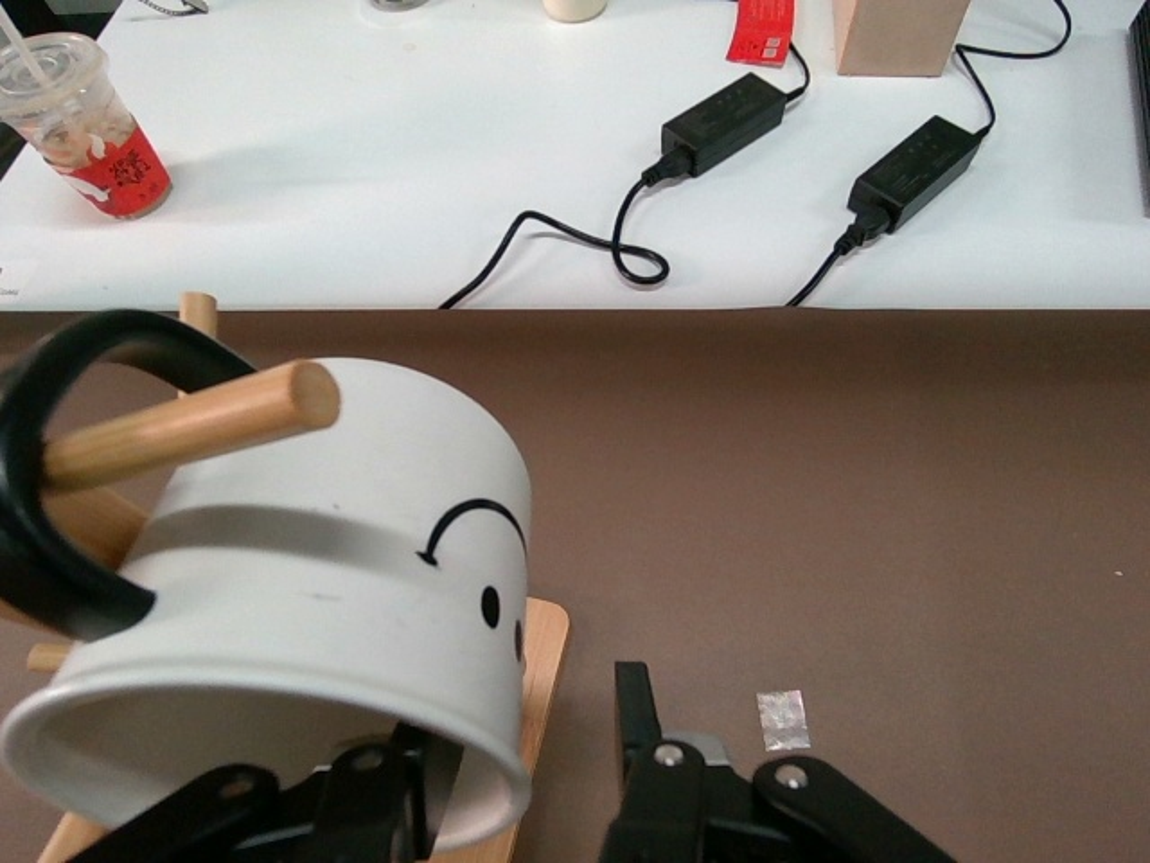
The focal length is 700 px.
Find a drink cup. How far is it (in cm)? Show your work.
Pixel: (81, 123)
Edges: (38, 152), (108, 77)
Size in pixels = √((108 − 38)² + (152 − 77)²) = 103 px
True size ≈ 8.1 cm
Distance from the camera = focal length × true size / size in pixels = 700 × 8.1 / 103 = 55.0 cm
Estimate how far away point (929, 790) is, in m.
0.35
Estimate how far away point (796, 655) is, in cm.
39.0
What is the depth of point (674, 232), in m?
0.56
